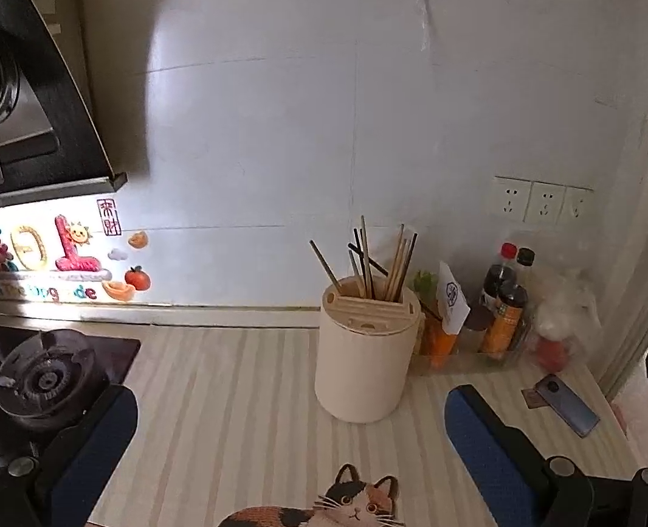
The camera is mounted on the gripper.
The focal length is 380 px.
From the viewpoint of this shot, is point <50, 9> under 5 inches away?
No
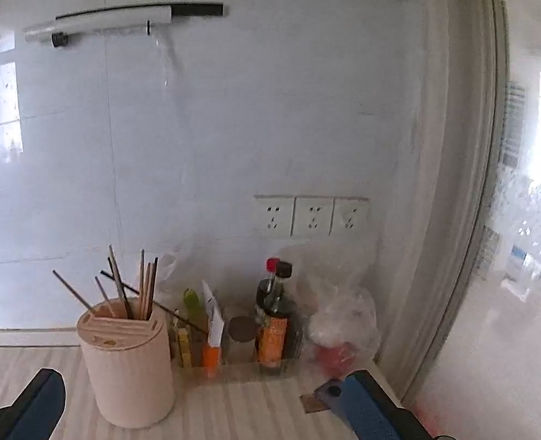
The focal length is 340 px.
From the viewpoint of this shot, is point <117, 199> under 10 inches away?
No
